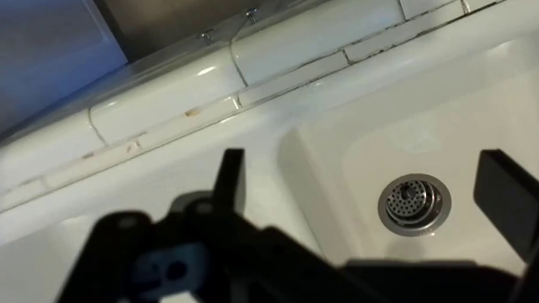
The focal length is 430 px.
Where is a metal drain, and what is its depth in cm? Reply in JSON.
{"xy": [415, 197], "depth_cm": 68.1}
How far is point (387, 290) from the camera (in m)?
0.088
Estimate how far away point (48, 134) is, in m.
0.414
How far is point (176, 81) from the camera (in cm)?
38.9
